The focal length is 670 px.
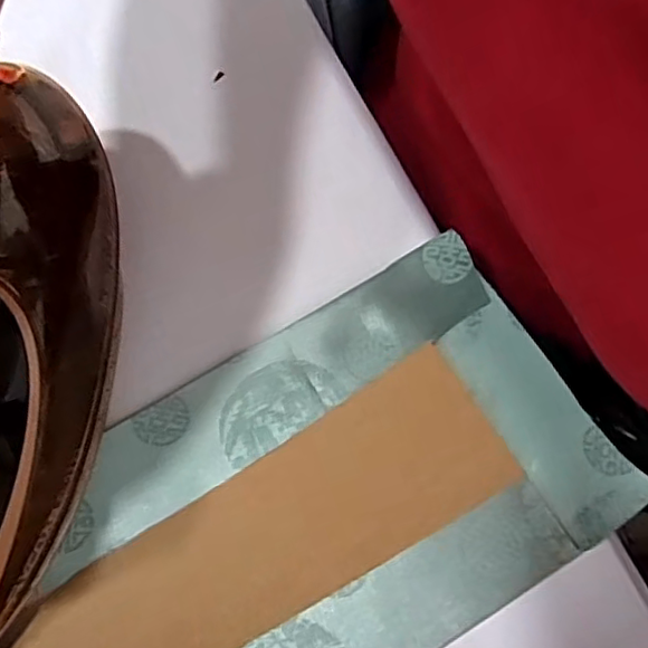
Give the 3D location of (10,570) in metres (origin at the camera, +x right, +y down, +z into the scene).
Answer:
(-0.124, 0.098, 0.250)

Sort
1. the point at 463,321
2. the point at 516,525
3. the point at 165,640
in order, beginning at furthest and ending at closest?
1. the point at 463,321
2. the point at 516,525
3. the point at 165,640

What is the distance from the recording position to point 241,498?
0.972 feet

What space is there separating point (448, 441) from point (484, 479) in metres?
0.023

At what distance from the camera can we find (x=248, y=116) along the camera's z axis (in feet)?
1.187

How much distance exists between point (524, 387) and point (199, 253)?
0.172 metres

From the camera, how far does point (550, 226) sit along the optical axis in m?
0.245

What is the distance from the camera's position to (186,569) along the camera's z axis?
0.938ft

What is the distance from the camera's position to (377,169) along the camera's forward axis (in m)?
0.359

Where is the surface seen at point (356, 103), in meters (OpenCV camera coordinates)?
(0.017, -0.123, 0.379)

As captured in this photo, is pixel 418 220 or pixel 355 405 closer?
pixel 355 405

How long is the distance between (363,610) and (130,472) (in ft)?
0.390

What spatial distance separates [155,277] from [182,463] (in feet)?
0.309

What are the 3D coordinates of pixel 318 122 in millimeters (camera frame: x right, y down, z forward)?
(-4, -109, 367)

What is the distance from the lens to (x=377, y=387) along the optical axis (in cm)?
31.7

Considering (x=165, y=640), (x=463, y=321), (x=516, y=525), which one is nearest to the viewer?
(x=165, y=640)

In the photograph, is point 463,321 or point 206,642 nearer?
point 206,642

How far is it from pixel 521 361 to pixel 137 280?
0.633ft

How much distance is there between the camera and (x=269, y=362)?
316 millimetres

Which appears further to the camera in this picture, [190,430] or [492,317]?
[492,317]

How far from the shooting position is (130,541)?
0.938 ft

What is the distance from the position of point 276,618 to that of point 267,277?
15.7cm

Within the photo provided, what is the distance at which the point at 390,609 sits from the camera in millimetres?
287
